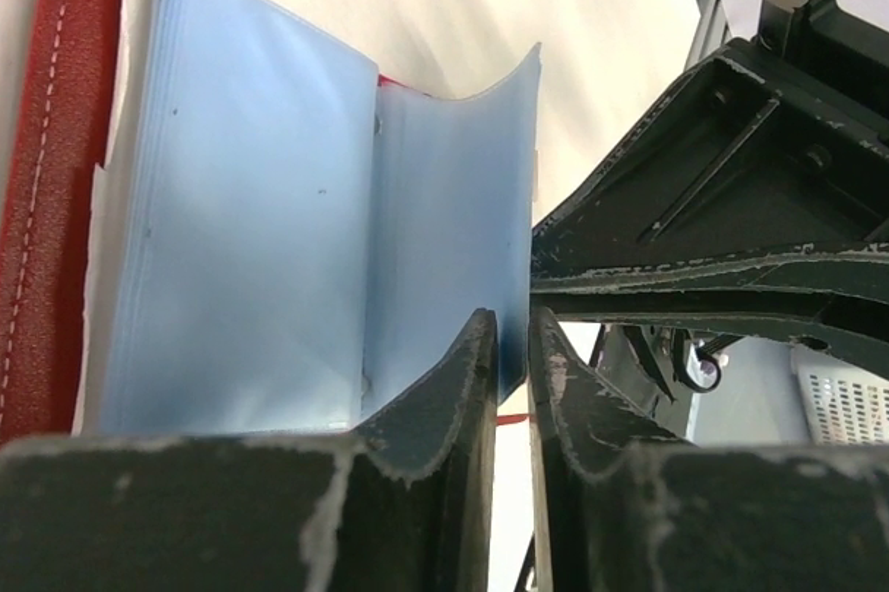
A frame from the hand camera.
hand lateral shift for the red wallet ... Left 8.2 cm.
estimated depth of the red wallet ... 10.6 cm.
